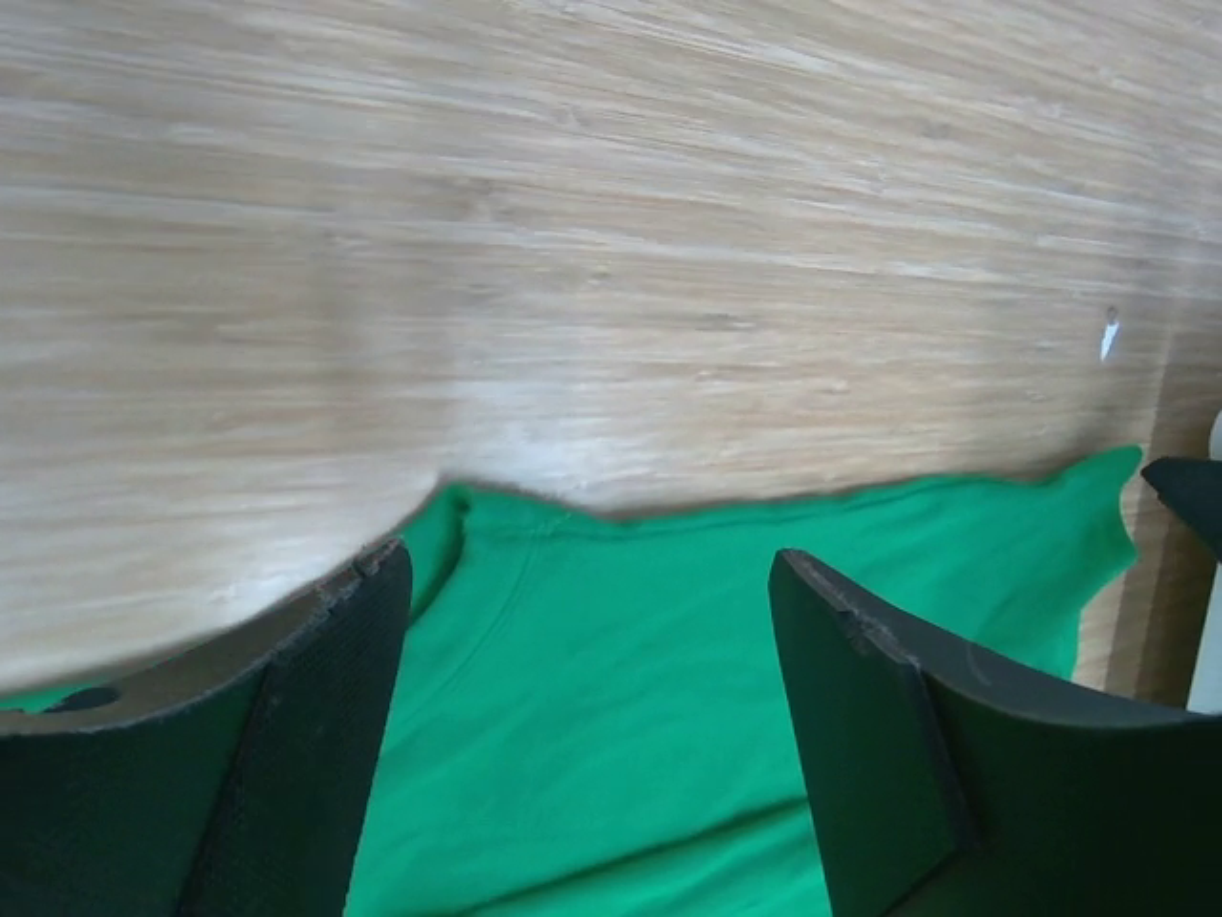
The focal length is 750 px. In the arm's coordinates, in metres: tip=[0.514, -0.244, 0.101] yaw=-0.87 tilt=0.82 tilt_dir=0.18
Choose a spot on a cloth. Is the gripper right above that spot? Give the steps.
Cloth: at (587, 759)
Spot straight below the gripper: (467, 477)
Offset right in the image ≈ 0.038 m
Offset up in the image ≈ -0.104 m
Image right, in the arm's axes = (cos(yaw), sin(yaw)) = (cos(-0.87), sin(-0.87)) = (0.645, -0.764)
Image up, in the arm's axes = (-sin(yaw), cos(yaw)) = (0.764, 0.645)
Move = offset right * image right + offset up * image up = 0.038 * (0.645, -0.764) + (-0.104) * (0.764, 0.645) = (-0.055, -0.096) m
New position = tip + move = (0.514, -0.244) + (-0.055, -0.096) = (0.459, -0.340) m
Distance to move = sqrt((-0.055)^2 + (-0.096)^2) = 0.111 m
Lined up (within 0.02 m)? 0.111 >= 0.02, so no
